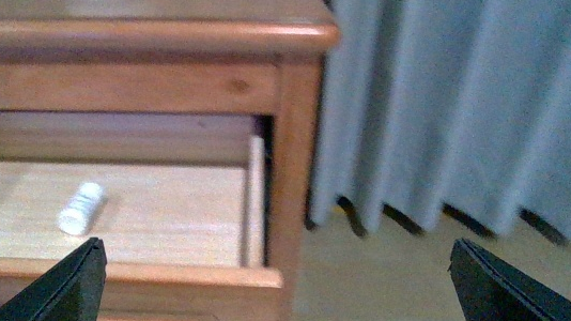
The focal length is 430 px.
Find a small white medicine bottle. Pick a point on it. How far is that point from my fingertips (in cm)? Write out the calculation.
Where the fingertips would meet: pixel (274, 254), depth ≈ 10.0 cm
Small white medicine bottle: pixel (81, 208), depth ≈ 44.5 cm
Forward = object depth - fingertip depth = 44.5 - 10.0 = 34.5 cm
Right of the fingertips ≈ -17.4 cm
Down from the fingertips ≈ 2.9 cm
Total distance = sqrt(forward^2 + right^2 + down^2) = sqrt(34.5^2 + (-17.4)^2 + 2.9^2) = 38.7 cm
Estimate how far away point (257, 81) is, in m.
0.41
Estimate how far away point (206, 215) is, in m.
0.46
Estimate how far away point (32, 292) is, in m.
0.08
